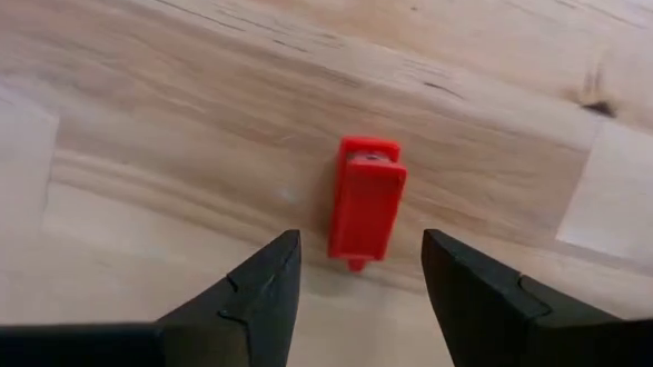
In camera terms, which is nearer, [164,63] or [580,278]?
[164,63]

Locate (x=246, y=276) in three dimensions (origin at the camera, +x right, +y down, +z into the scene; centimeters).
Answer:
(-1.7, 1.9, 7.5)

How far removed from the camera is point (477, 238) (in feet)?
0.434

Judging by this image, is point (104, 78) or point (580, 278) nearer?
point (104, 78)

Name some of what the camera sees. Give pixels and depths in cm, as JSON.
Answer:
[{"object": "small red stapler", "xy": [365, 198], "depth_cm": 11.3}]

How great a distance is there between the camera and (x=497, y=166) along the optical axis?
12.8 centimetres

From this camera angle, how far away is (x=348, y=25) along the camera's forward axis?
117 mm

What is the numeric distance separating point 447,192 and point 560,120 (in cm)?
4.8

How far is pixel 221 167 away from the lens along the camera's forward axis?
122 millimetres

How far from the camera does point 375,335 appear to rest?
0.446 feet

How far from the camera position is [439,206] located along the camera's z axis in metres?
0.129

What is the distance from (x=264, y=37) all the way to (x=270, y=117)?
0.084 ft

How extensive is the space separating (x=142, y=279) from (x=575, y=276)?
0.162m

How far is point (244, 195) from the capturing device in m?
0.124

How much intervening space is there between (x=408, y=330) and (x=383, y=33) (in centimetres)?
10.9

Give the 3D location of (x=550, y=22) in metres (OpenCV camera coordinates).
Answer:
(0.077, -0.056, 0.121)

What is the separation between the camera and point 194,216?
12.4 cm
